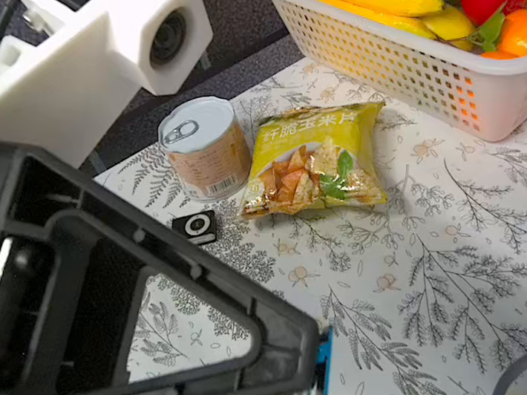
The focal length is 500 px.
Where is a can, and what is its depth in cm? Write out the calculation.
Position in the image: (202, 137)
Edges: (185, 102), (229, 194)
Apparent size = √((229 − 185)² + (194 − 102)²) = 102 px
True size ≈ 9.2 cm
Distance from the camera = focal length × true size / apparent size = 500 × 9.2 / 102 = 45.1 cm
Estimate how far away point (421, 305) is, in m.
0.359
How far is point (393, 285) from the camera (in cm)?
37.5
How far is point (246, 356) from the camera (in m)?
0.118
